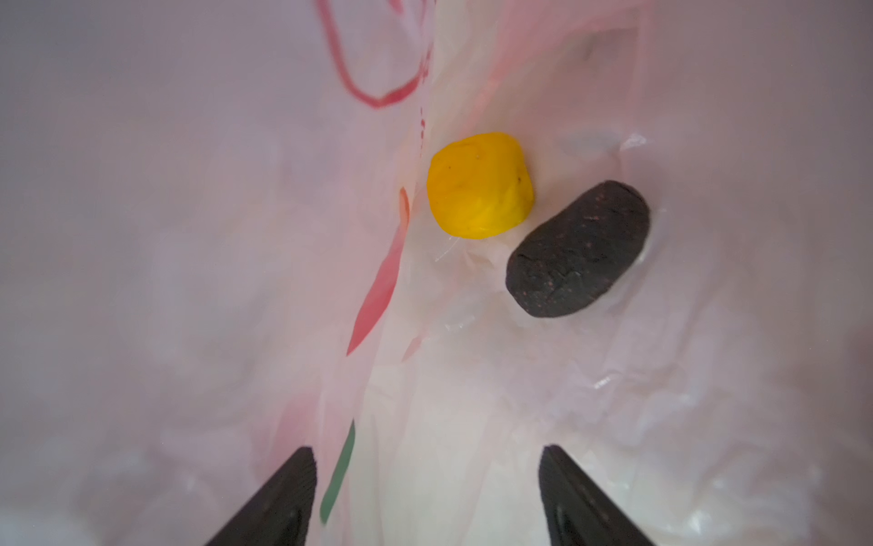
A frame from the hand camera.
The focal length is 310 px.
Query: For a robot that picked up the yellow fruit at (480, 184), which way would it carry it to reach the bag at (637, 425), left or right in the frame? Return JSON.
Result: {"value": "right"}
Query: What vertical direction in the picture is the bag at (637, 425) from the dark avocado, up or down? Return JSON.
Result: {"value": "down"}
Query: What camera-frame translation would place the dark avocado at (579, 248) exactly where the yellow fruit at (480, 184) is (left/right, up/down, forward/back)? [mm] Use signs: + is right and down and forward. Return JSON.
Result: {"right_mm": -47, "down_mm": -44, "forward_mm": 37}
Query: After the gripper moves 100 mm in its pointing direction, are the fingertips short of the point level with the bag at (637, 425)? Return JSON.
Result: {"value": false}
